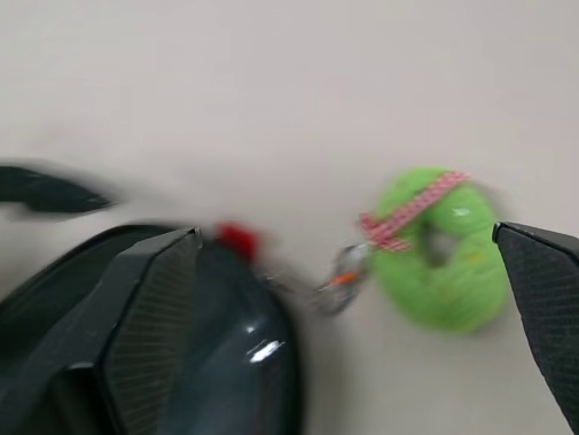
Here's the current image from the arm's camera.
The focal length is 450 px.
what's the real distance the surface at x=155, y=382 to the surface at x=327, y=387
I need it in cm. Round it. 12 cm
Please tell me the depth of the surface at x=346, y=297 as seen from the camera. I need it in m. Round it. 0.21 m
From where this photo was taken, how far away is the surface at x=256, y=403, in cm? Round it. 17 cm
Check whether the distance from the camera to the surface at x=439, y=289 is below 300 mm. yes
